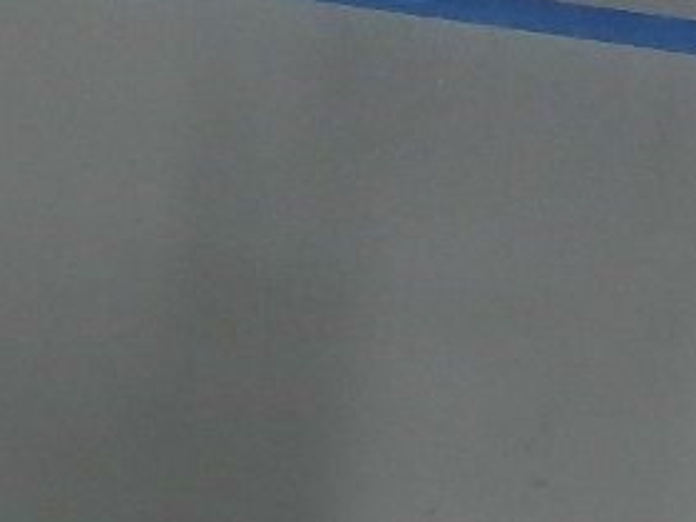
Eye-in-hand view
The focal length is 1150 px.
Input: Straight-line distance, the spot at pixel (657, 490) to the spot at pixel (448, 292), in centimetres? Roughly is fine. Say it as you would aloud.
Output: Nine centimetres
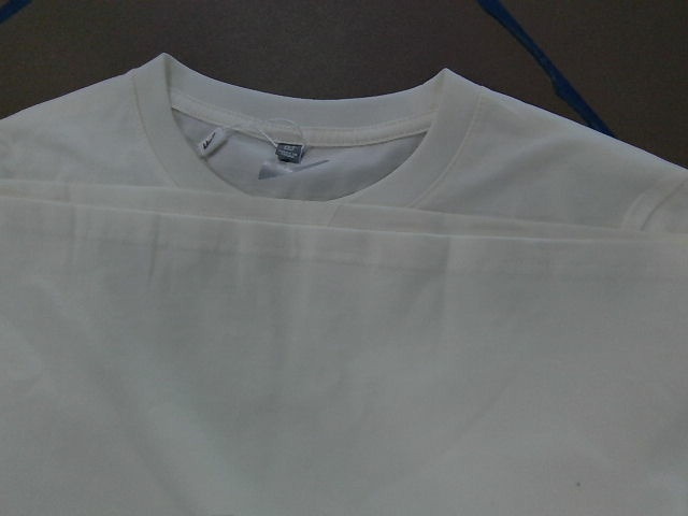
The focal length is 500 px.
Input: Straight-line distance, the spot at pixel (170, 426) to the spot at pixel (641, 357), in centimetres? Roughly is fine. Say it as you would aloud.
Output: Twenty-five centimetres
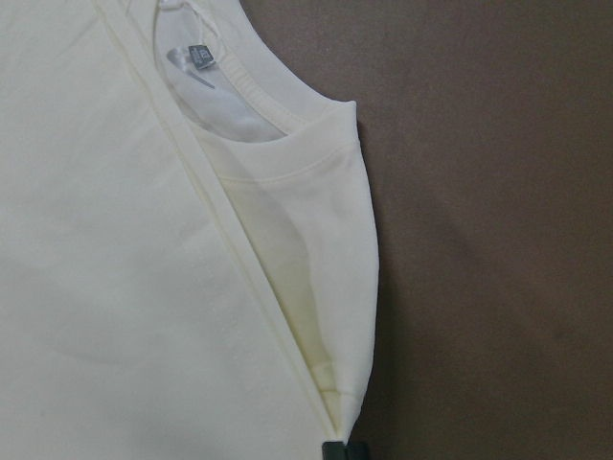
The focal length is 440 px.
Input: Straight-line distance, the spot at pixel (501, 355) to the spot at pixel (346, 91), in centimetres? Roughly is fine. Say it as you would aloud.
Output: Fifteen centimetres
